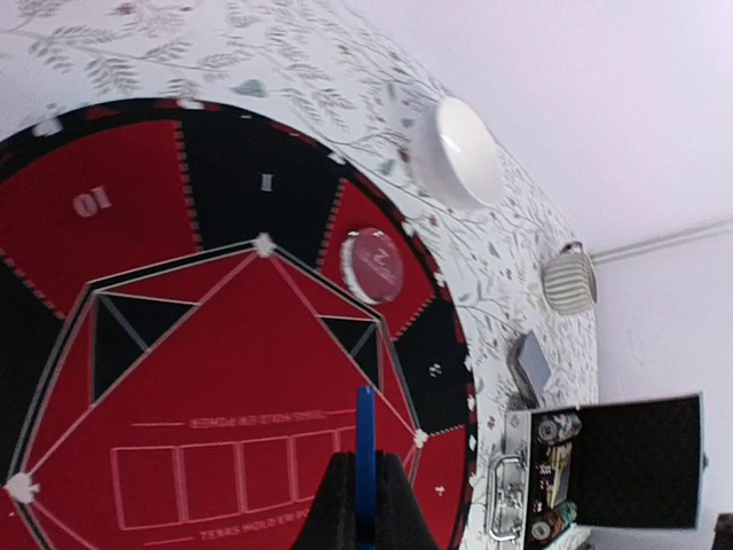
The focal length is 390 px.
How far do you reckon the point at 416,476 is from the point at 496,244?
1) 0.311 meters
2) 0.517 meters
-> 1
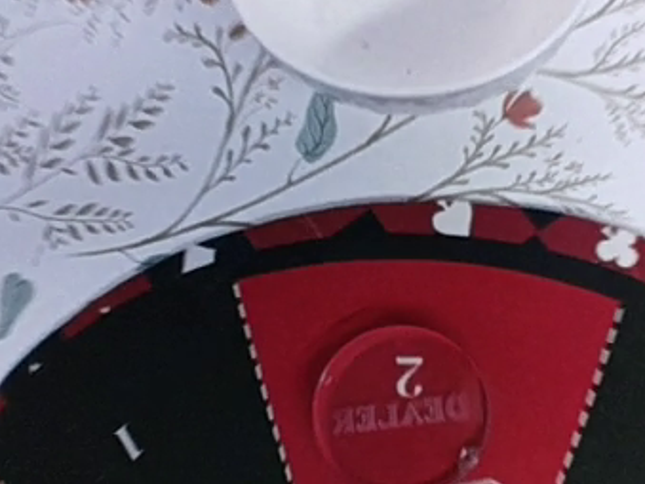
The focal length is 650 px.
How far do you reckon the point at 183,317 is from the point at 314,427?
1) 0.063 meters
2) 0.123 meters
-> 1
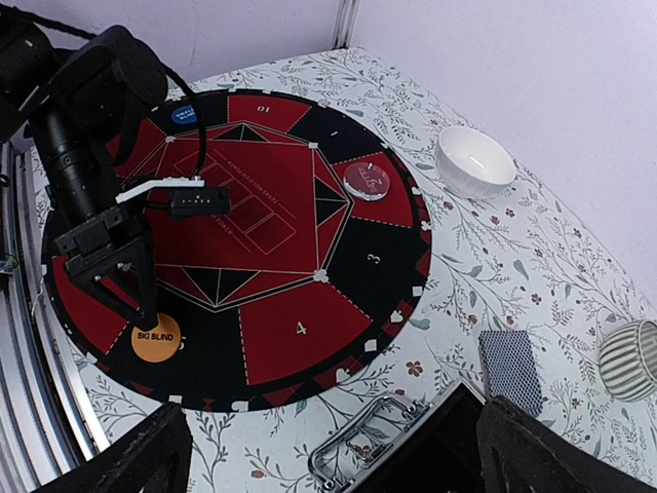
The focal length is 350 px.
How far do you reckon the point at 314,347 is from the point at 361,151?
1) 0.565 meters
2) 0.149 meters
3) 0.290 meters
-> 3
